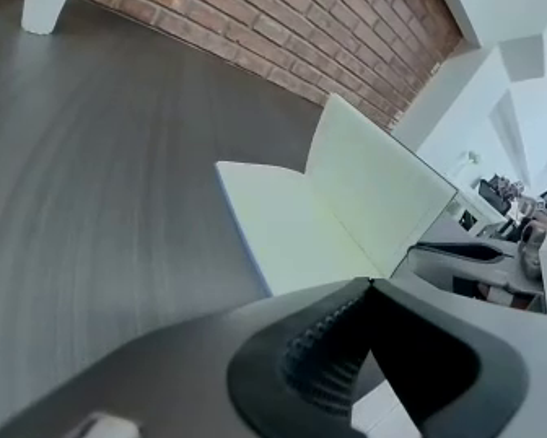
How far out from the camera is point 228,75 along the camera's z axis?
22.71 inches

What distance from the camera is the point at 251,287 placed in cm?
21.5

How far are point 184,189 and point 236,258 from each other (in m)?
0.088

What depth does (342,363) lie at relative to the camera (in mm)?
95

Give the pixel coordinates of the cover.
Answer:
(383, 181)

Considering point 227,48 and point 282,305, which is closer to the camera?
point 282,305

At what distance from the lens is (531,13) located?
41.1 cm

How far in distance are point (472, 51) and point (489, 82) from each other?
0.196 meters

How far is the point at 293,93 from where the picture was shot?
0.790 metres

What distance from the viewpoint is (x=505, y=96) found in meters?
0.981

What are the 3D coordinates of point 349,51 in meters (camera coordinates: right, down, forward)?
(0.230, -0.590, 0.713)

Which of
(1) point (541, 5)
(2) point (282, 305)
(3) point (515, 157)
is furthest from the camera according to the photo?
(3) point (515, 157)

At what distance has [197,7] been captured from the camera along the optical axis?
0.532 m

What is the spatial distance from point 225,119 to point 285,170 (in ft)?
0.454

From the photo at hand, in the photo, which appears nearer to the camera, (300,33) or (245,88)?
(245,88)

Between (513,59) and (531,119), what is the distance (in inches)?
50.61

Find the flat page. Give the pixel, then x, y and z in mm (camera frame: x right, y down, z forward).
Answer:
(293, 227), at (22, 9, 288)

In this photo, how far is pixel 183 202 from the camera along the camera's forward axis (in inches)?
9.65

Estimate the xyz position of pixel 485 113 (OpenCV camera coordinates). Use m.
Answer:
(1.137, -0.562, 0.918)
